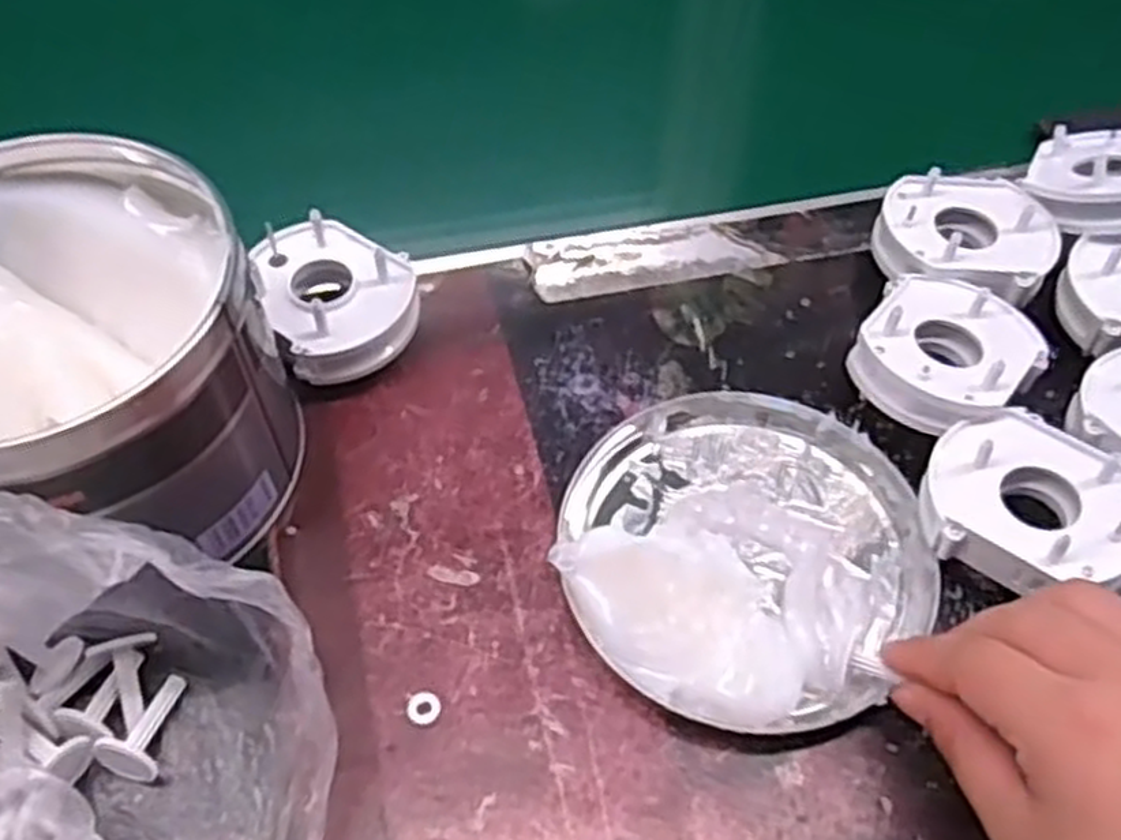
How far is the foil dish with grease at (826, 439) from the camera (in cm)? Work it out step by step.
Edges: (552, 547), (930, 547)
Real size ~ 13.2 cm
Size in the image = 930 - 552 = 378 px
Focal length ~ 1000 px
Distance from the camera = focal length * real size / size in the image = 1000 * 13.2 / 378 = 34.9 cm
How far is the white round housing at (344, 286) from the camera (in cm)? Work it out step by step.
Edges: (311, 208), (385, 367)
Real size ~ 7.0 cm
Size in the image = sqrt((385 - 311)**2 + (367 - 208)**2) = 175 px
Distance from the camera = focal length * real size / size in the image = 1000 * 7.0 / 175 = 40.0 cm
